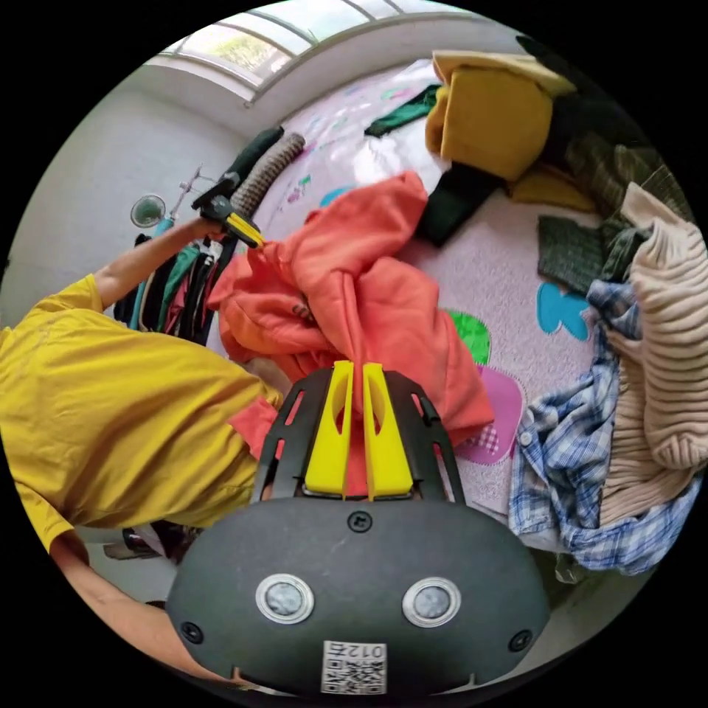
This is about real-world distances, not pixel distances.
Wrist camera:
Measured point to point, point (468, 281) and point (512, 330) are 0.111 m apart.
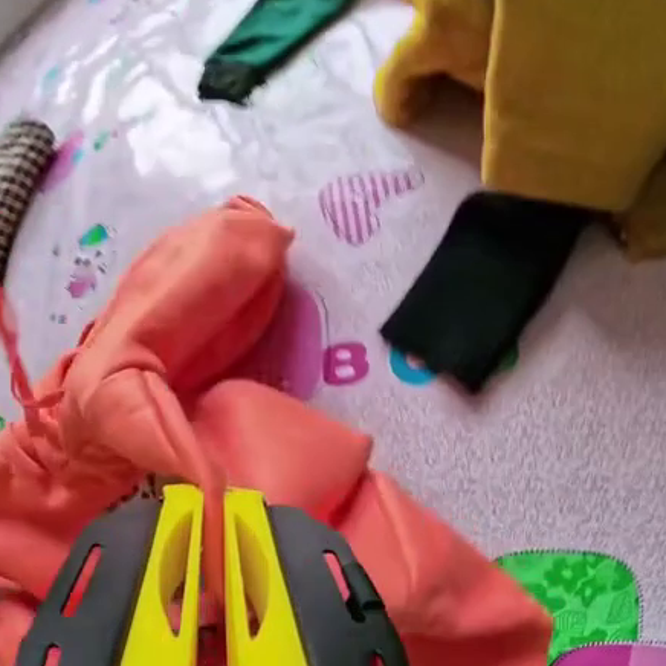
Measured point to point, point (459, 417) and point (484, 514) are 0.084 m apart.
